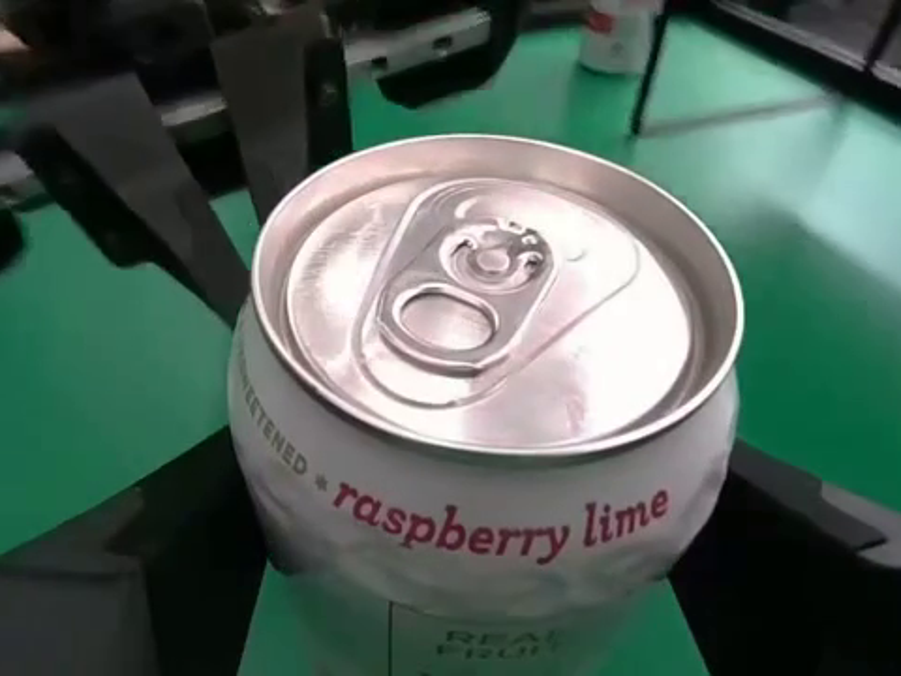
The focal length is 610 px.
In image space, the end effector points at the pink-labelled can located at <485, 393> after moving up.
